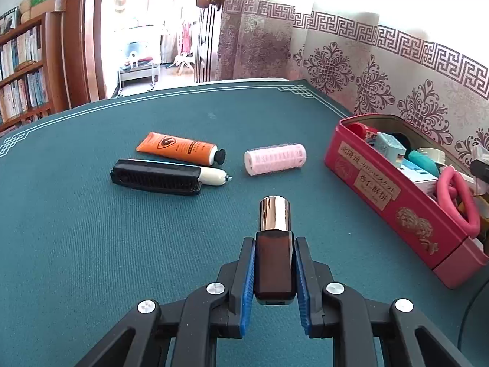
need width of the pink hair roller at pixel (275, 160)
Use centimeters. about 2.9 centimeters
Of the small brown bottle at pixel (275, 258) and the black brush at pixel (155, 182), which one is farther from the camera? the black brush
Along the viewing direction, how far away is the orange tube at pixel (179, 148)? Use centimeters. about 24.1 centimeters
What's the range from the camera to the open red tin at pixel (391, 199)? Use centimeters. about 22.0 centimeters
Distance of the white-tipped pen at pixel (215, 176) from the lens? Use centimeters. about 22.4 centimeters
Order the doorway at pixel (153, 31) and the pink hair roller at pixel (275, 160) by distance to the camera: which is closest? the pink hair roller
